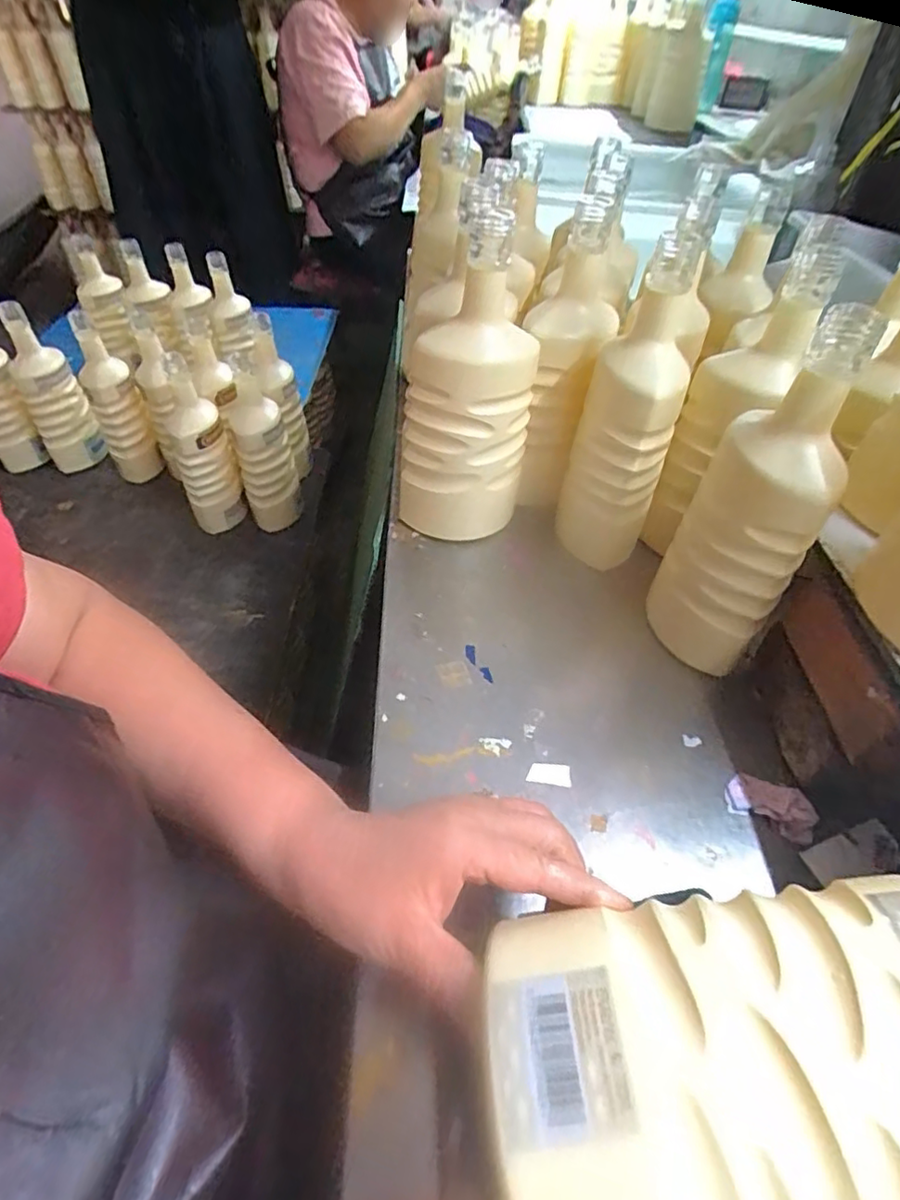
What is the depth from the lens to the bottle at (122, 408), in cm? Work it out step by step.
Opposite edges: (78, 310), (149, 482)
Real span across the view ≈ 28.8 cm
Span in pixels = √((149 − 78)² + (482 − 310)²) = 186 px
Focal length ≈ 600 px
Distance from the camera = focal length × real span / span in pixels = 600 × 28.8 / 186 = 92.9 cm
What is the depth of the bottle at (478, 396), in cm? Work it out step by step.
Opposite edges: (497, 208), (447, 542)
Real span across the view ≈ 28.3 cm
Span in pixels = √((497 − 447)² + (542 − 208)²) = 338 px
Distance from the camera = focal length × real span / span in pixels = 600 × 28.3 / 338 = 50.2 cm
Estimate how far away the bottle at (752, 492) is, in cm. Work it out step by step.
Opposite edges: (863, 304), (684, 664)
Real span across the view ≈ 28.0 cm
Span in pixels = √((863 − 684)² + (664 − 304)²) = 402 px
Distance from the camera = focal length × real span / span in pixels = 600 × 28.0 / 402 = 41.8 cm
